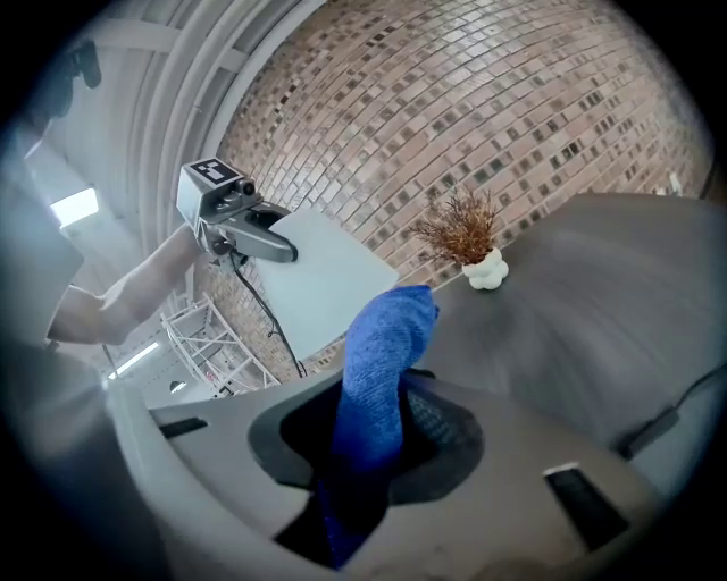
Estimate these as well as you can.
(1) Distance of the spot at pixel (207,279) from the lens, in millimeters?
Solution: approx. 1547 mm
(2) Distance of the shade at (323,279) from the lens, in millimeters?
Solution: approx. 196 mm
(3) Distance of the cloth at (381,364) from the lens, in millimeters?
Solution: approx. 87 mm
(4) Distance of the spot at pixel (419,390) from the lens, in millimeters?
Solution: approx. 76 mm
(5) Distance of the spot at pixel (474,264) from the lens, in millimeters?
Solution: approx. 376 mm
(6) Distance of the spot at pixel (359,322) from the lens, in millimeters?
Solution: approx. 109 mm
